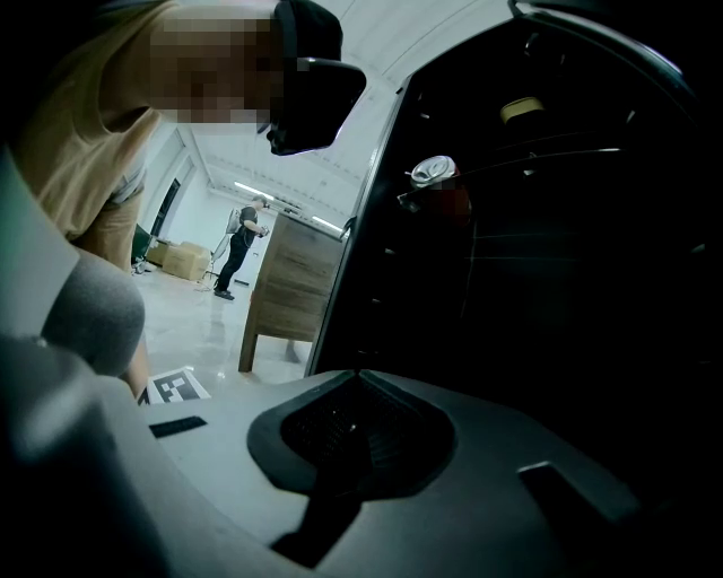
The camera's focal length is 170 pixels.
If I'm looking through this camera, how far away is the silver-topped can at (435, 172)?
16.7 centimetres
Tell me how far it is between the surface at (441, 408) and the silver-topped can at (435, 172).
22.1 centimetres
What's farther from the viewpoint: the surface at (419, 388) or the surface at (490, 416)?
the surface at (419, 388)
